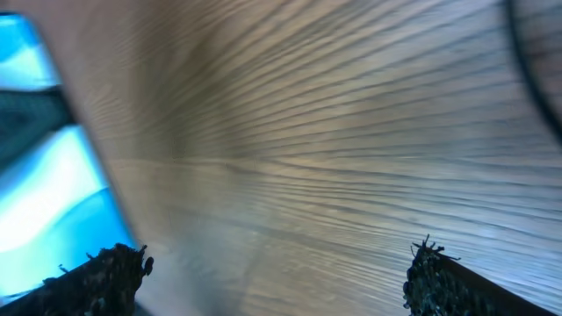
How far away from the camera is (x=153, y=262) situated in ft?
1.869

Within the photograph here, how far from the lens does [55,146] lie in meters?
0.148

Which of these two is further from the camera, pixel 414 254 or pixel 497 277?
pixel 414 254

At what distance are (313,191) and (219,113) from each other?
0.118 m

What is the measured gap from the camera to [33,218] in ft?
0.495

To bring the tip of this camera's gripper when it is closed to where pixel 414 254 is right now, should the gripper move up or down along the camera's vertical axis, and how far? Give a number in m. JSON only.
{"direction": "down", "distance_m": 0.031}

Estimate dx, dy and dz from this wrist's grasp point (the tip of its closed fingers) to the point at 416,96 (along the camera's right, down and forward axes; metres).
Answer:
(0.077, -0.068, 0.062)

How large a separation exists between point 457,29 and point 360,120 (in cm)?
6.9

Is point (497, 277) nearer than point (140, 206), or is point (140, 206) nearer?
point (497, 277)

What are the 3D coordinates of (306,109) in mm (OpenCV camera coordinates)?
(20, -35, 208)

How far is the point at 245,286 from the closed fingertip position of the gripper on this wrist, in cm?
29.3

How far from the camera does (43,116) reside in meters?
0.139

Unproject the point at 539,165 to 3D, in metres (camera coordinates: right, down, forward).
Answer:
(0.123, 0.004, 0.133)

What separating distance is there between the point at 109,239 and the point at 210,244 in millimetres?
226

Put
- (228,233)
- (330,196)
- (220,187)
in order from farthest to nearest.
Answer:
(228,233) > (220,187) > (330,196)

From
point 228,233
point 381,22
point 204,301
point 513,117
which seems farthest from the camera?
point 204,301

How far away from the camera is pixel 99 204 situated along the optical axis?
0.522 ft

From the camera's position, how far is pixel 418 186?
0.173m

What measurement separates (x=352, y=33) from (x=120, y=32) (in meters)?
0.308

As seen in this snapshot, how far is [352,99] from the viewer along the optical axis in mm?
182

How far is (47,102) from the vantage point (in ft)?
0.458

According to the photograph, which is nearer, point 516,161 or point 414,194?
point 516,161

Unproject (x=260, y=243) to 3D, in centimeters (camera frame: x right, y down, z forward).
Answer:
(-1.9, 9.2, 30.2)

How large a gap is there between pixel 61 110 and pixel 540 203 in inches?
9.53

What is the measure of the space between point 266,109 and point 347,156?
0.077 metres

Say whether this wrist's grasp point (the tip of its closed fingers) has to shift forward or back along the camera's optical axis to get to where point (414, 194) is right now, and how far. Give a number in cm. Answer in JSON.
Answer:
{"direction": "forward", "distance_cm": 8.1}

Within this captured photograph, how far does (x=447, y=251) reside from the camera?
0.174m
